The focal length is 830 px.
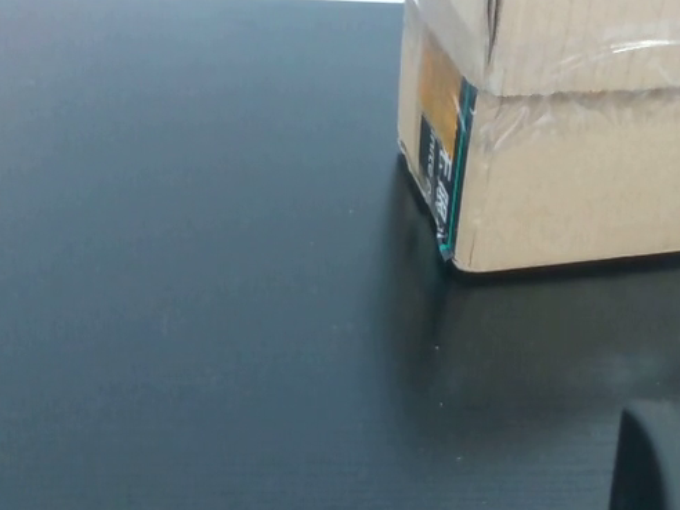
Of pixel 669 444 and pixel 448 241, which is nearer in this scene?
pixel 669 444

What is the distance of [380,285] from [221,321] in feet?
0.218

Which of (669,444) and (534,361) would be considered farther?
(534,361)

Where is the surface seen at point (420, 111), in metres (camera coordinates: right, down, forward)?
(0.036, -0.064, 0.371)

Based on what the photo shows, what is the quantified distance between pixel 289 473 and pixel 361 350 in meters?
0.061

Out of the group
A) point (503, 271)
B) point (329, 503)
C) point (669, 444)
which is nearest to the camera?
point (669, 444)

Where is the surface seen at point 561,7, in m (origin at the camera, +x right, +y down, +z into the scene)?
(0.071, -0.080, 0.271)

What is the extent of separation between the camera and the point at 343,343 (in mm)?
315

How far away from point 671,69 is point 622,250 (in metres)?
0.088

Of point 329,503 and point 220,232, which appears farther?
point 220,232

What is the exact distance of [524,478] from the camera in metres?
0.268

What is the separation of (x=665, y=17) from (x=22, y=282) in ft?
0.855

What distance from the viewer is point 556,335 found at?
1.054ft

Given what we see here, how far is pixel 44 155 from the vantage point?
419mm

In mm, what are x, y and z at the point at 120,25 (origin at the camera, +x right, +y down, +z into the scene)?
(-138, -145, 542)

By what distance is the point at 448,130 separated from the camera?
0.332m

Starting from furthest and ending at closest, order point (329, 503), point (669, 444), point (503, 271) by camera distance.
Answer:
point (503, 271) → point (329, 503) → point (669, 444)

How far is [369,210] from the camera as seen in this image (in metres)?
0.384

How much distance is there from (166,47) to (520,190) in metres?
0.280

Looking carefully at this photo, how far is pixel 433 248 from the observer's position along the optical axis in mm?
363

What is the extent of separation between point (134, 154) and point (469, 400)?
0.220 meters

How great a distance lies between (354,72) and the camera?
0.494 metres

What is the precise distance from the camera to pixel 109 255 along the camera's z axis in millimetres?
357
